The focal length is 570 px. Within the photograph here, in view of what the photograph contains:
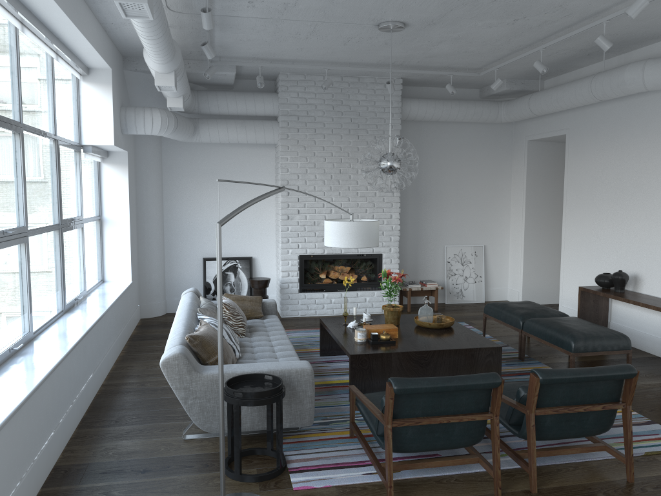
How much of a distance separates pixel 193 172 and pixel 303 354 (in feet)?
10.9

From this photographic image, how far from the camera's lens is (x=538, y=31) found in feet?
18.1

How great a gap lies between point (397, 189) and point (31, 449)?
358 cm

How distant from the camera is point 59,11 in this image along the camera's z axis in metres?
3.98

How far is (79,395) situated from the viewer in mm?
4210

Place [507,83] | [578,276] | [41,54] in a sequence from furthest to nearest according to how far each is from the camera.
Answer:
[41,54], [507,83], [578,276]

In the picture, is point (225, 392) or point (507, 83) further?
point (507, 83)

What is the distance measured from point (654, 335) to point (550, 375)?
3575 millimetres

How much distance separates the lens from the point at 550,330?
5.25 meters

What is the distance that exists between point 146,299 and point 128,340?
122 cm

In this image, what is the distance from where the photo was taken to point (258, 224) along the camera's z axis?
8117 millimetres

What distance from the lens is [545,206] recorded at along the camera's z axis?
8.53 m

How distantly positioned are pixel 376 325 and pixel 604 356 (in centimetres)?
260

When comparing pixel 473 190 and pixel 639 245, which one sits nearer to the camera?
pixel 639 245

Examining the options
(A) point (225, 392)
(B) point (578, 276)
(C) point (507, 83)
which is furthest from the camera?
(C) point (507, 83)

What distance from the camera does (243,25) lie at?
5.33m

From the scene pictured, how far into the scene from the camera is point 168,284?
7.94m

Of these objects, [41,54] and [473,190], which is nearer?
[473,190]

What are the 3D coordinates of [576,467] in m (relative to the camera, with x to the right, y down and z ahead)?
(1.51, 1.35, 3.52)

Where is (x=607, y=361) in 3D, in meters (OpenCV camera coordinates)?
(2.79, 1.14, 5.75)

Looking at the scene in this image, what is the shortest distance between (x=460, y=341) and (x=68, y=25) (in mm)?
4023

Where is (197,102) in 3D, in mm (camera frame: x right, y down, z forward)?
(-1699, -1864, 7332)

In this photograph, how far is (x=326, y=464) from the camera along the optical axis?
3538 millimetres
